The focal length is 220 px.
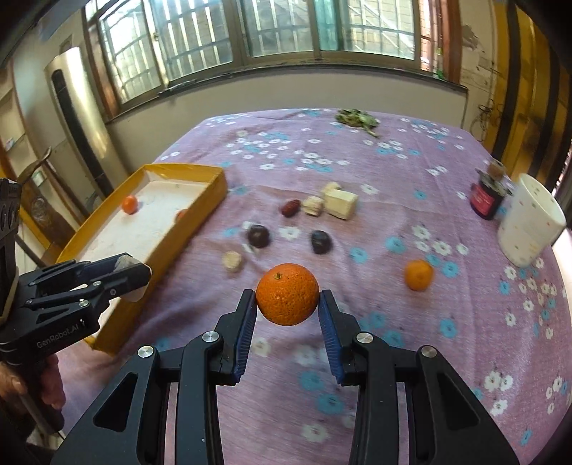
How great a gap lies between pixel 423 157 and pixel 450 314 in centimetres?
32.7

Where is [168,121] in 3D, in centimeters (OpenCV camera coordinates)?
(-86.0, -87.3, 129.9)

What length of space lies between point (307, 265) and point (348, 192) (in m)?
0.102

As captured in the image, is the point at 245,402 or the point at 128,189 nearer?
the point at 245,402

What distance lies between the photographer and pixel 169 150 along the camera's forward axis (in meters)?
0.519

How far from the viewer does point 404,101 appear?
3.033 ft

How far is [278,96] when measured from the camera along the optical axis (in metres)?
1.097

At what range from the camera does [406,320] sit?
0.176 meters

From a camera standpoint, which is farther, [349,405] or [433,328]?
[433,328]

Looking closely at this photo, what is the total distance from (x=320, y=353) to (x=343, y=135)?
433 mm

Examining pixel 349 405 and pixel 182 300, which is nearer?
pixel 349 405

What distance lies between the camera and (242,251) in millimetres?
251

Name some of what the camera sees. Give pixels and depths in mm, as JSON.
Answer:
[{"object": "yellow tray", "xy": [200, 210], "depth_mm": 287}, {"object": "orange", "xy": [287, 293], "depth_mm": 107}, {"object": "tablecloth", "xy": [416, 325], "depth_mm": 171}]

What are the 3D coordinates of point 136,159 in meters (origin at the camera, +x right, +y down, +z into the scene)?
(-1.366, -0.731, 1.598)

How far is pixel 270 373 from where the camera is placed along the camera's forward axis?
0.164 m

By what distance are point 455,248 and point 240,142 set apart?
47.6 cm

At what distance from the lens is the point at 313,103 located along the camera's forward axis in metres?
1.089

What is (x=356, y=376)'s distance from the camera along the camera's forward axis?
0.061 metres
